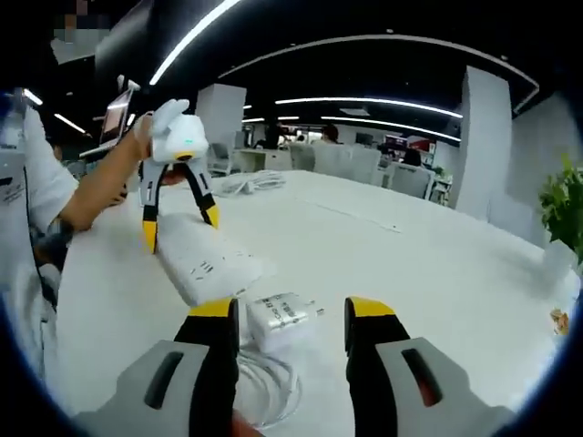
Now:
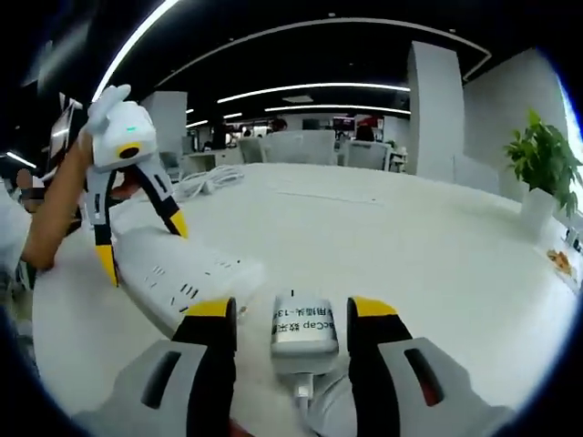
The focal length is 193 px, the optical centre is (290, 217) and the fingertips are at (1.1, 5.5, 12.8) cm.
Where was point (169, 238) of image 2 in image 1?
[203, 225]
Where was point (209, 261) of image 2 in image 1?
[229, 250]
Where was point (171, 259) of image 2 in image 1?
[201, 242]
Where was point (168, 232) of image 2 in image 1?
[203, 221]
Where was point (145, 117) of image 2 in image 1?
[200, 130]
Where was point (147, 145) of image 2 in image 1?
[199, 153]
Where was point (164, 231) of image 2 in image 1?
[199, 219]
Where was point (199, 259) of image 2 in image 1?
[221, 246]
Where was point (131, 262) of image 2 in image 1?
[167, 238]
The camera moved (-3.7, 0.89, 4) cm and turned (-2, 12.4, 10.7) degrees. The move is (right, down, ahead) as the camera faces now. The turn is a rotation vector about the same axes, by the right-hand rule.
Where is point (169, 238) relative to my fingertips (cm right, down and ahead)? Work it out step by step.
Same point in image 1: (203, 225)
Lens distortion: too large to triangulate
Depth by eye ≈ 19.2 cm
Right of the camera ≈ -14.1 cm
Down from the camera ≈ 2.4 cm
From the fingertips = (right, down, depth) − fingertips = (-14.1, 2.4, 19.2) − (1.1, 5.5, 12.8) = (-15.2, -3.1, 6.4) cm
Between the fingers? no
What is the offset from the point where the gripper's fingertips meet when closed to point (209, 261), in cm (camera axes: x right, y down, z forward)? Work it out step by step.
Same point in image 1: (229, 250)
Lens distortion: too large to triangulate
Depth by eye ≈ 15.1 cm
Right of the camera ≈ -6.9 cm
Down from the camera ≈ 3.7 cm
From the fingertips = (right, down, depth) − fingertips = (-6.9, 3.7, 15.1) − (1.1, 5.5, 12.8) = (-8.0, -1.8, 2.3) cm
Between the fingers? no
